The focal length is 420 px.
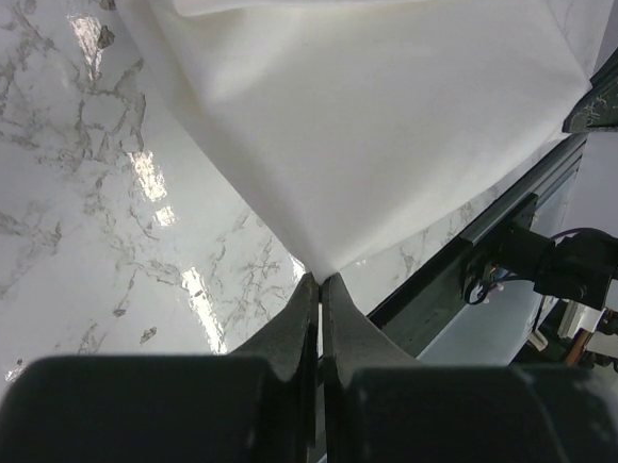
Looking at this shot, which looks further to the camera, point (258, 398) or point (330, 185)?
point (330, 185)

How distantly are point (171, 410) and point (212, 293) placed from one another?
229 mm

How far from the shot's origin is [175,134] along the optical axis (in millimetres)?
198

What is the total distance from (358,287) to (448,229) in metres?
0.15

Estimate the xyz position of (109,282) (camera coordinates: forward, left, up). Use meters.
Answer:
(0.205, 0.097, -0.025)

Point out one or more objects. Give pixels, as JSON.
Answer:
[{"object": "cloth", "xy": [321, 275]}, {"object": "white t-shirt", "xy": [383, 130]}]

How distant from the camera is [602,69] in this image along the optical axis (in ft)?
0.84

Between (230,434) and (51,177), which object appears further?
(51,177)

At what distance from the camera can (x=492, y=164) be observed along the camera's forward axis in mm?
207

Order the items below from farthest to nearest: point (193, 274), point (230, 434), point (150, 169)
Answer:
1. point (193, 274)
2. point (150, 169)
3. point (230, 434)

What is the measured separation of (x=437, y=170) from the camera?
0.627 feet

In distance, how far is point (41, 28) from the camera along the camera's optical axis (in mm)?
148

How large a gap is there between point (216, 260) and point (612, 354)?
4231mm

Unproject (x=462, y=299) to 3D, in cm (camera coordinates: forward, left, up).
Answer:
(56.2, -21.0, -9.3)

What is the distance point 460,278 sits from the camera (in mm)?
527

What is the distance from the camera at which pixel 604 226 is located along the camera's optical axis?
2.504 ft

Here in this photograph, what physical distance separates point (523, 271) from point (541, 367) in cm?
56.7

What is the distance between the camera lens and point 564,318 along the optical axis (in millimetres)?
1423
